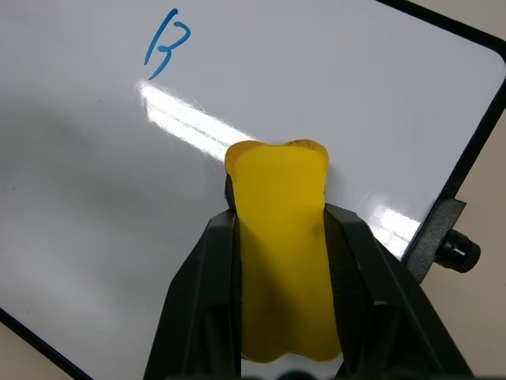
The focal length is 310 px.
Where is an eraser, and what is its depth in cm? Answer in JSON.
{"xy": [281, 253], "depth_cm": 9.3}
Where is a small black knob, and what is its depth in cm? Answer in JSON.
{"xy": [458, 252], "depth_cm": 10.4}
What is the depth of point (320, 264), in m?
0.093
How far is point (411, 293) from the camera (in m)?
0.064
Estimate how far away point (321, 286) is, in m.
0.092
